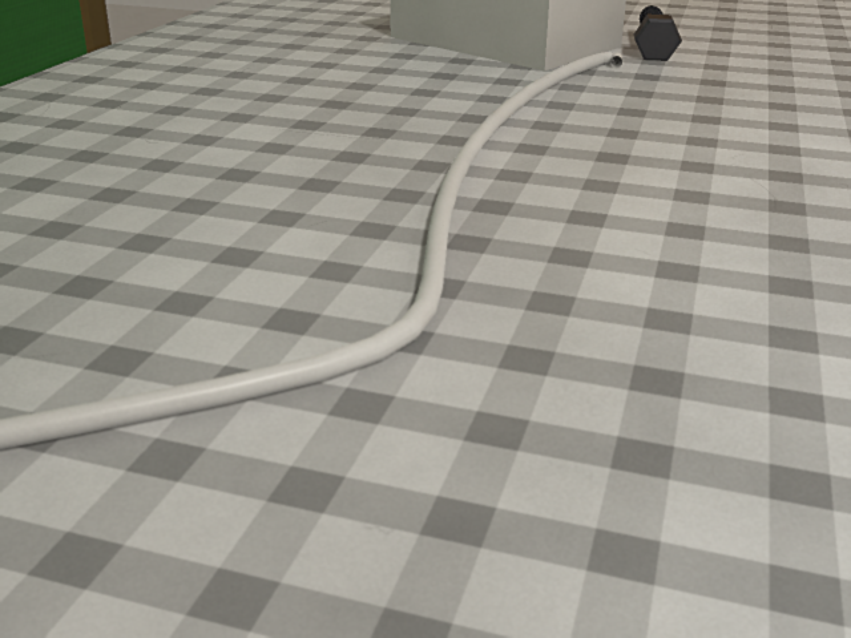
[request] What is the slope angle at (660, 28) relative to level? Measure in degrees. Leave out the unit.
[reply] 88
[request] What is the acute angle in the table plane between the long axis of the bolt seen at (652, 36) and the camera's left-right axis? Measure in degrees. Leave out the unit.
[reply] 82
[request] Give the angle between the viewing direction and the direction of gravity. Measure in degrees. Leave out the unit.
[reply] 61
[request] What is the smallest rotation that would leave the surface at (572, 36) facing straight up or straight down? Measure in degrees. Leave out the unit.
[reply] 90
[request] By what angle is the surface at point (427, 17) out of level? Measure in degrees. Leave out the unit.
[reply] 90
